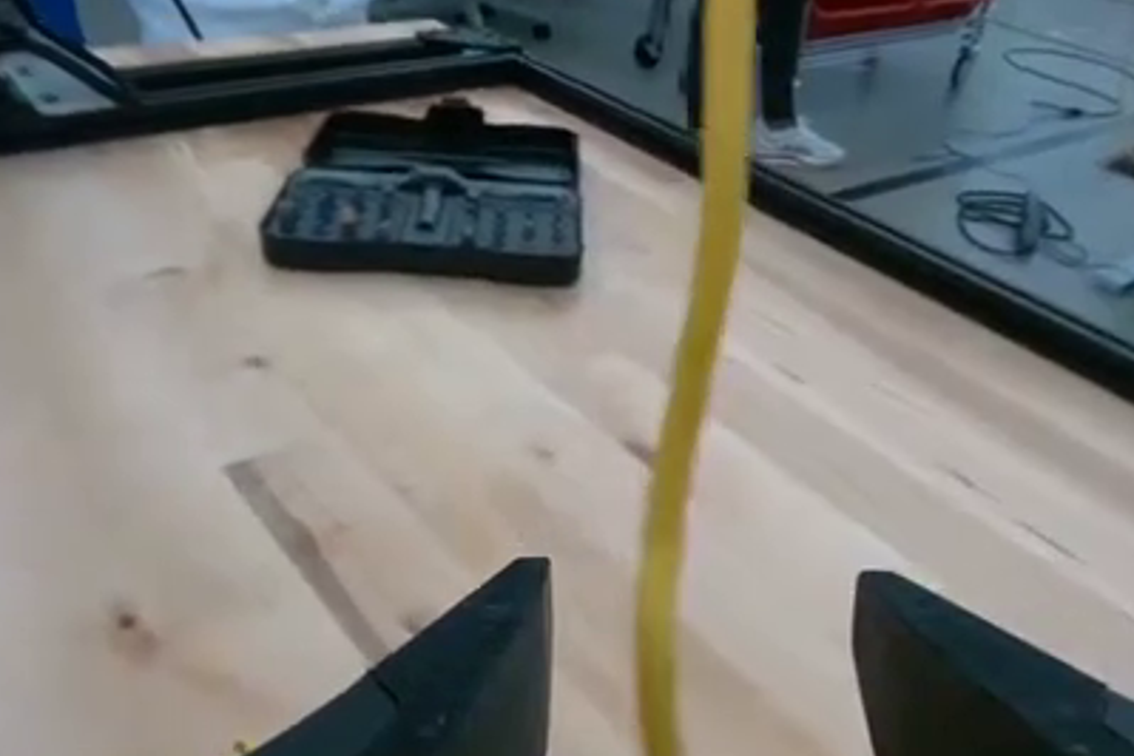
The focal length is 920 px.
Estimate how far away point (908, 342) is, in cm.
45.8
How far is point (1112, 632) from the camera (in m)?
0.314
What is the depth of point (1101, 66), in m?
3.866
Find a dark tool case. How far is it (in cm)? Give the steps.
Pixel: (439, 197)
Opposite edges: (291, 179), (577, 198)
Size in the image = √((577 − 291)² + (198 − 179)²) = 287 px
Actual size ≈ 15.1 cm
Depth = focal length × actual size / size in the image = 920 × 15.1 / 287 = 48.4 cm
